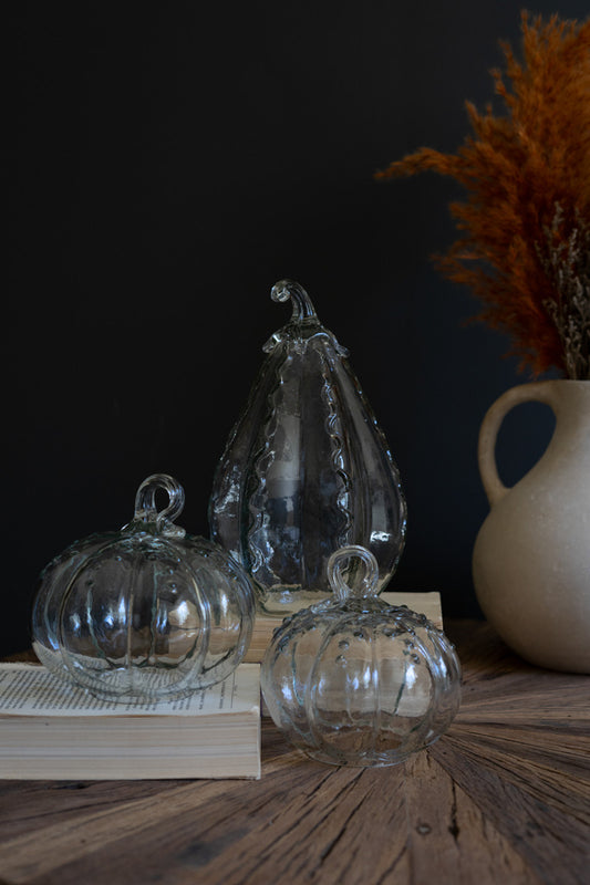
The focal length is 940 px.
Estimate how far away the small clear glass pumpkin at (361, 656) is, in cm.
61.4
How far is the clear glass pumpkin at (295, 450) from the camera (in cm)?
84.3
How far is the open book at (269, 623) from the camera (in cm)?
84.8
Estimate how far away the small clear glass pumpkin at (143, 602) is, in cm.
64.5
